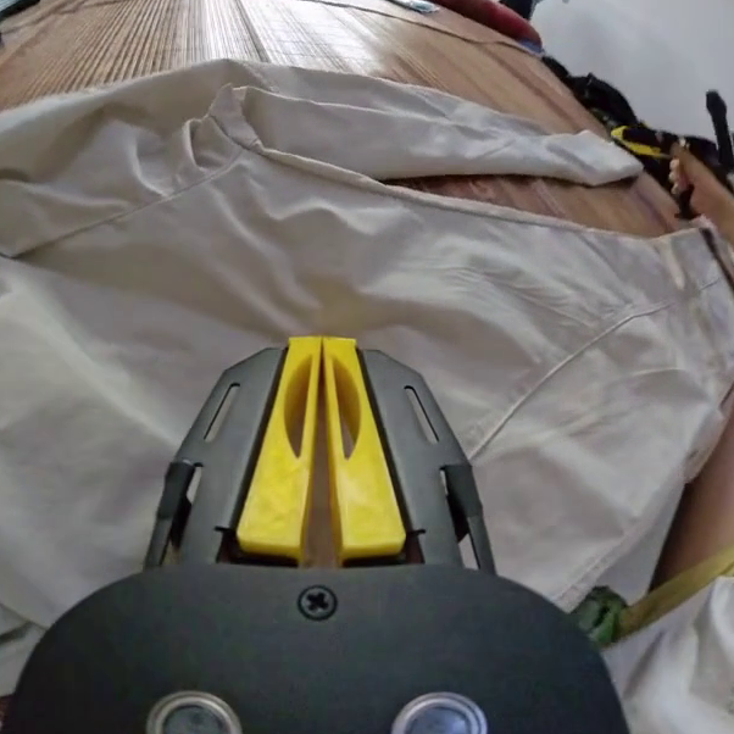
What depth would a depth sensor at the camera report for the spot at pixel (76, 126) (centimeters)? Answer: 14.2
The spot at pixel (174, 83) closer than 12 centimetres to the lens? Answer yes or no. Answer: no
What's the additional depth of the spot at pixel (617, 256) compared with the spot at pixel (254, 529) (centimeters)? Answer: 28.9
